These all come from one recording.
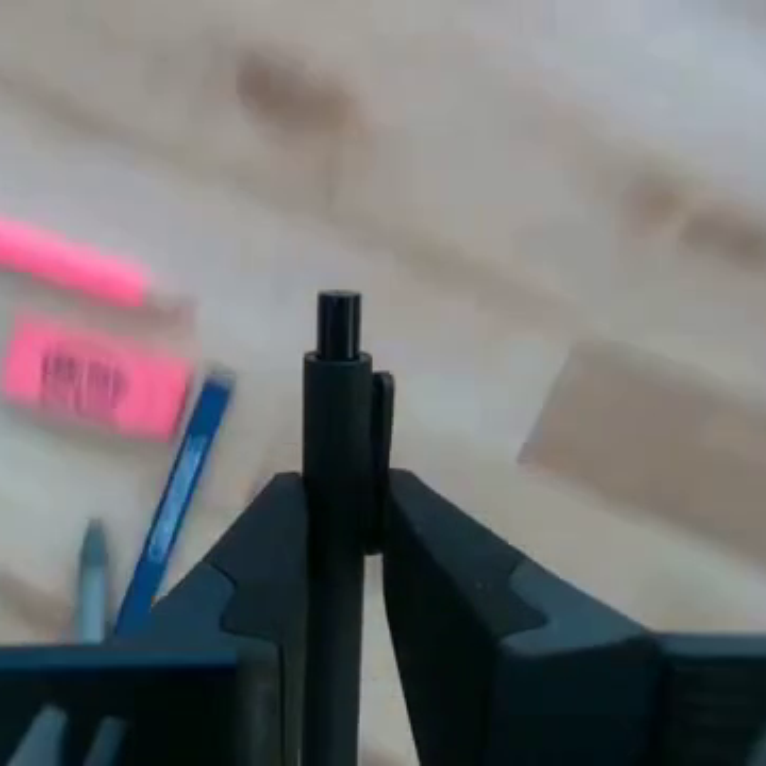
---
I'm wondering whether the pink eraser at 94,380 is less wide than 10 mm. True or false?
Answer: False
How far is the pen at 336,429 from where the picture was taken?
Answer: Around 98 mm
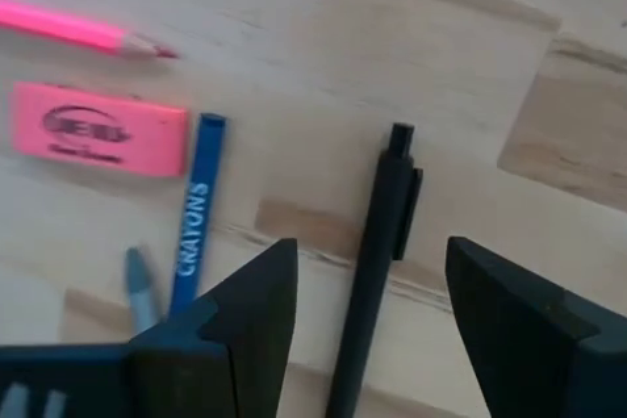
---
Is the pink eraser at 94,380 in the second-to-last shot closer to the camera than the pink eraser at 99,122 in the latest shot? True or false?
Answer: False
